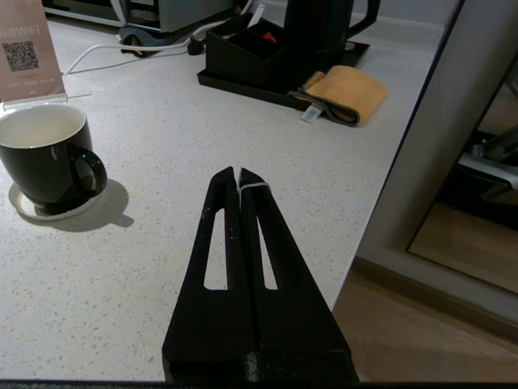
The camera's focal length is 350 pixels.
Horizontally in the photo, is the path from the black kettle to the cup to the right or to the left? -> Left
Is the cup wider than 6 inches across? -> No
Toward the cup: does the black kettle go closer to the camera or farther from the camera? -> Closer
Looking from the cup in the image, is the black kettle up or down? -> Up
